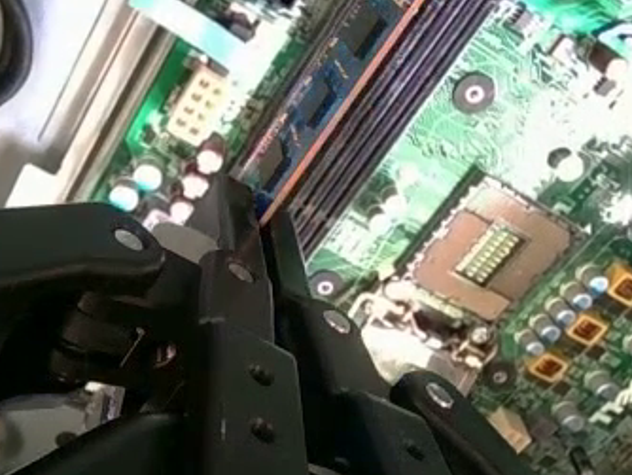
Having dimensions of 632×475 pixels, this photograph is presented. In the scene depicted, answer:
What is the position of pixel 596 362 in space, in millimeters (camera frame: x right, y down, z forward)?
(97, 44, 276)

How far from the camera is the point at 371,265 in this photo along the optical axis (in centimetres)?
24.5

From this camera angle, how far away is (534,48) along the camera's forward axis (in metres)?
0.217

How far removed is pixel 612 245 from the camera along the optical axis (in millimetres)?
252

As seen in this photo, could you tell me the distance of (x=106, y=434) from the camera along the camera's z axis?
0.259 ft

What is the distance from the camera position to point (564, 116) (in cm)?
22.8

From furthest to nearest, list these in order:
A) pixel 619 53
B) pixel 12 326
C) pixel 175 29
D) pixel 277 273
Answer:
pixel 619 53 → pixel 175 29 → pixel 277 273 → pixel 12 326

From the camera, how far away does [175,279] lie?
0.117 meters

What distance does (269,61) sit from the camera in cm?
20.4

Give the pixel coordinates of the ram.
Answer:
(352, 59)

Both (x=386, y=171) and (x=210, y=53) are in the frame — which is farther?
(x=386, y=171)

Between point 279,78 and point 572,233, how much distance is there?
0.106m

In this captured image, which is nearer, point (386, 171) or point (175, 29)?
point (175, 29)

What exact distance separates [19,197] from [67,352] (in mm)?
135

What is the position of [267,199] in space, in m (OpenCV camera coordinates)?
(-0.010, -0.008, 0.156)

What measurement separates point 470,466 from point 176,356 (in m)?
0.044

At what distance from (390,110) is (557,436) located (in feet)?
0.496

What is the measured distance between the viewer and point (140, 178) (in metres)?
0.211
